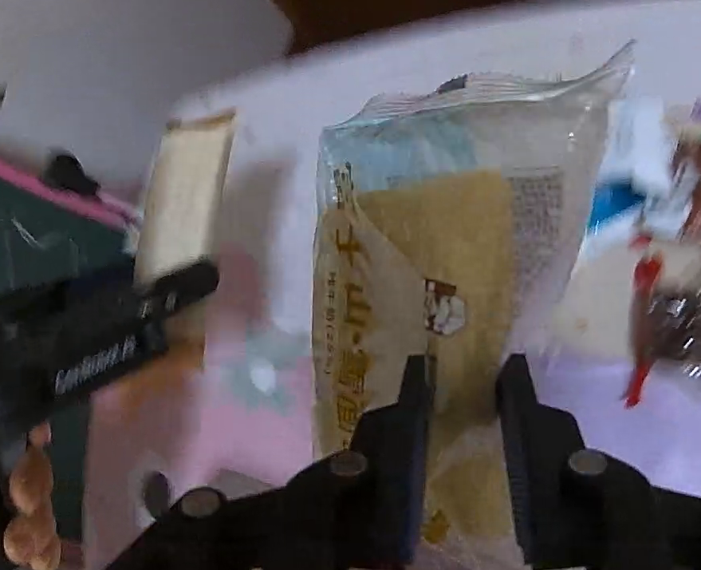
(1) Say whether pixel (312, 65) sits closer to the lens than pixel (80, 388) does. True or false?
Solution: False
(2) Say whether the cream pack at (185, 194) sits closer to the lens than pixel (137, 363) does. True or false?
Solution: False
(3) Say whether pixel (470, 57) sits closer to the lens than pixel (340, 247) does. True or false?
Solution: False
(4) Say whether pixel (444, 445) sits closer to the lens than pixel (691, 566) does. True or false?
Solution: False
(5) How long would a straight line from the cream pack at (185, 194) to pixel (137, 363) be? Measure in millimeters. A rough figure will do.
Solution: 106
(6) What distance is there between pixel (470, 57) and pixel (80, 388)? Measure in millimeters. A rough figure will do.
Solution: 333
